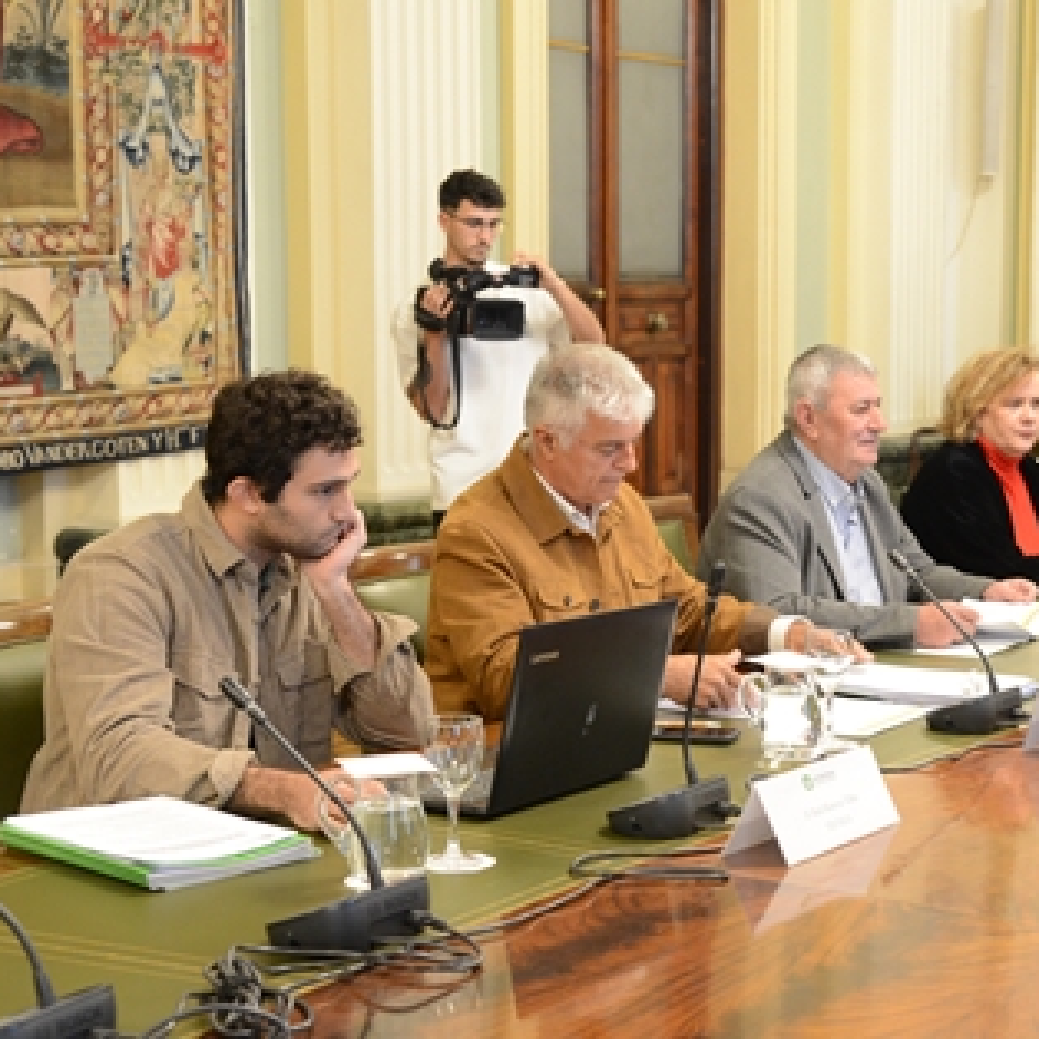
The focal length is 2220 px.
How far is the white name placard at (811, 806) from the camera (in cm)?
242.0
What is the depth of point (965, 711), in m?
3.048
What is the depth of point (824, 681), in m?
2.865
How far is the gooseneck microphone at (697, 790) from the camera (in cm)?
243.2
